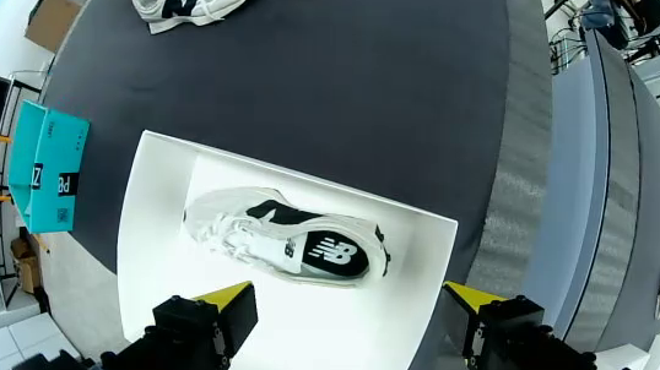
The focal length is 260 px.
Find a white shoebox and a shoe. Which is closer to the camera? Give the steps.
White shoebox: pixel (323, 360), depth ≈ 36.2 cm
Shoe: pixel (247, 224), depth ≈ 29.0 cm
Comparison: 29.0 < 36.2
Answer: shoe
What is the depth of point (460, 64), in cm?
39.2
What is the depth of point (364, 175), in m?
0.381
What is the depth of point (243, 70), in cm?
38.6
